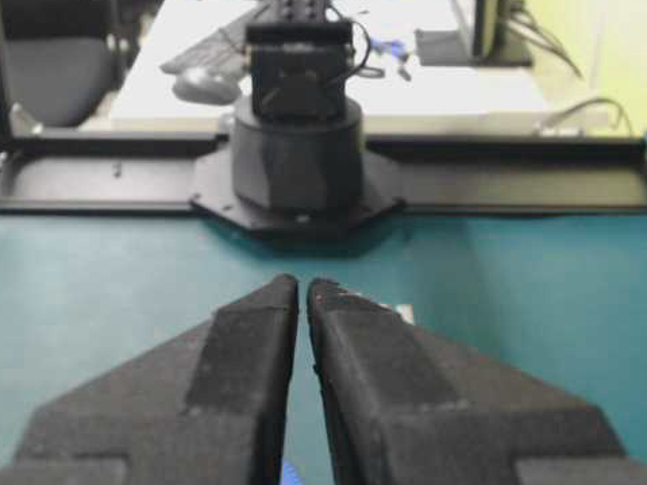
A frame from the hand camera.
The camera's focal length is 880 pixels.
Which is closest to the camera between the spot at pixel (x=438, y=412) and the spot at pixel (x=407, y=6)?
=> Looks like the spot at pixel (x=438, y=412).
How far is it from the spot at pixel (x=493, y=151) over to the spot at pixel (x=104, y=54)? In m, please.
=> Around 1.441 meters, point to point.
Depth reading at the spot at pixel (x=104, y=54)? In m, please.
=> Maybe 2.174 meters.
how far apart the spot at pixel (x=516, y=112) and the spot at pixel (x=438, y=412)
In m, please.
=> ~1.122 meters
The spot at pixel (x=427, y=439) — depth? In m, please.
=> Maybe 0.087 meters.
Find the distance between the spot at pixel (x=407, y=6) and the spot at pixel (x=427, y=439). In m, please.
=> Estimated: 1.642 meters.
